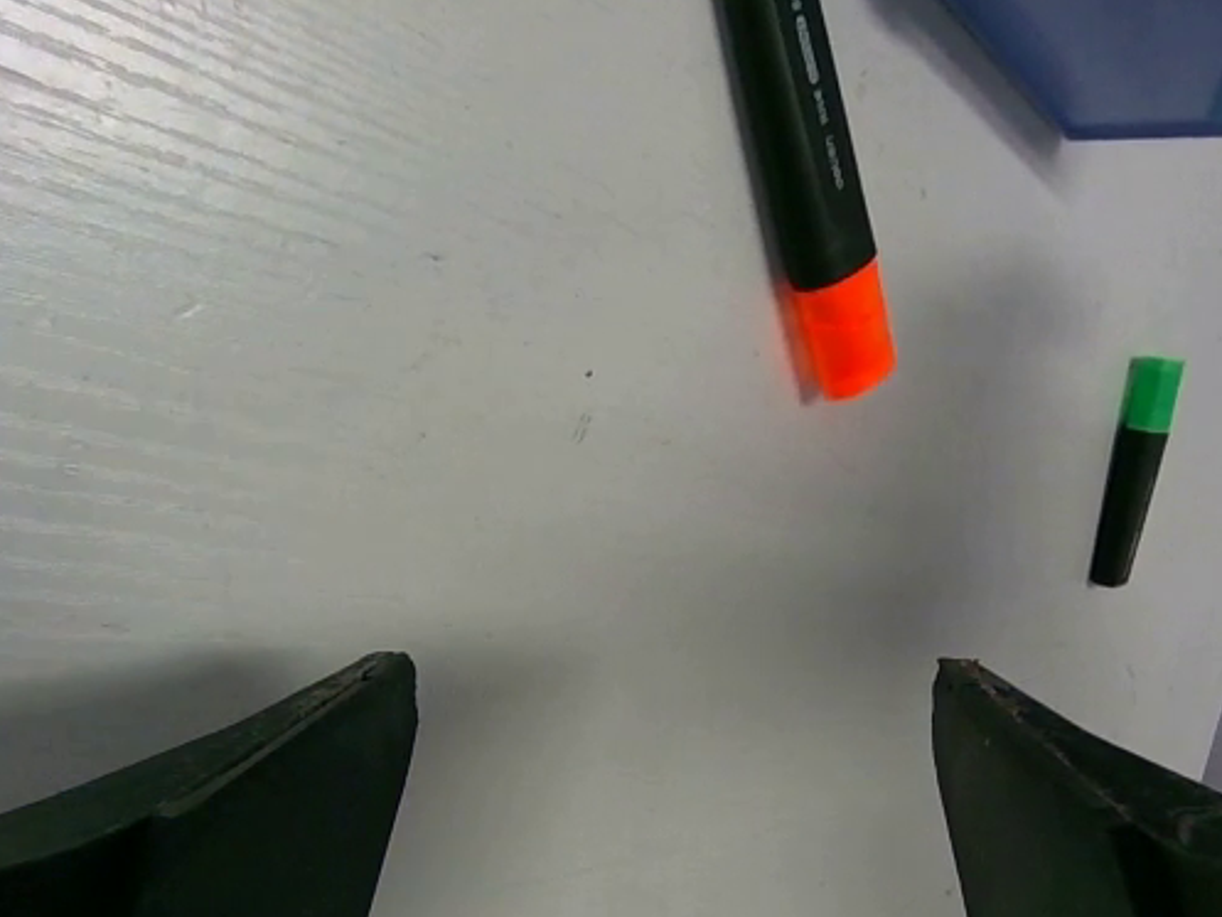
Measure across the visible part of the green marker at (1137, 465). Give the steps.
True size: about 10.2 cm
Endpoints: (1113, 585), (1158, 361)
Size in pixels = sqrt((1158 - 1113)^2 + (585 - 361)^2) = 228 px
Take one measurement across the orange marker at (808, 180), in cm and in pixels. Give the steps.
True size: about 2.3 cm
Endpoints: (766, 190), (857, 169)
Size in pixels = sqrt((857 - 766)^2 + (190 - 169)^2) = 93 px
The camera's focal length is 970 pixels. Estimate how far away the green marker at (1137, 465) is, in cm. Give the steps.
Distance from the camera = focal length * true size / size in pixels = 970 * 10.2 / 228 = 43.4 cm
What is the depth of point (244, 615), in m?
0.17
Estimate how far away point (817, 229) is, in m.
0.23
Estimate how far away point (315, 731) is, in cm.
11.3
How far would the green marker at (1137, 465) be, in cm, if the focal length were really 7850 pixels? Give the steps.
Distance from the camera = focal length * true size / size in pixels = 7850 * 10.2 / 228 = 351.2 cm
